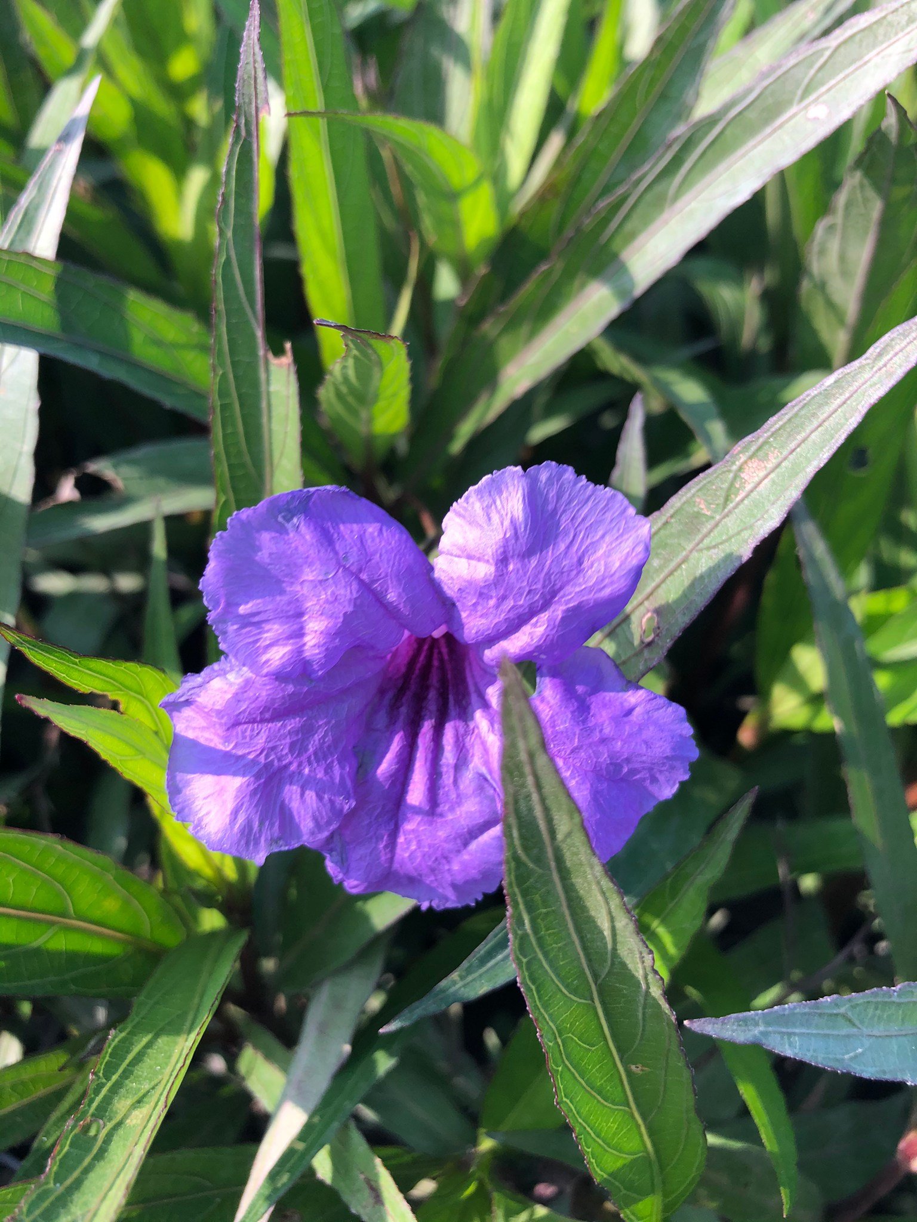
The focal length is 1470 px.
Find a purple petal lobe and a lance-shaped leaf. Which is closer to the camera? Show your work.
Purple petal lobe: at (427, 781), depth ≈ 13.9 cm
Lance-shaped leaf: at (439, 185), depth ≈ 17.4 cm
Comparison: 13.9 < 17.4
Closer to the camera: purple petal lobe
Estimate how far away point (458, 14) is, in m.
0.20
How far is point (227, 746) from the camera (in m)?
0.13
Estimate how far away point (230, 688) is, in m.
0.13
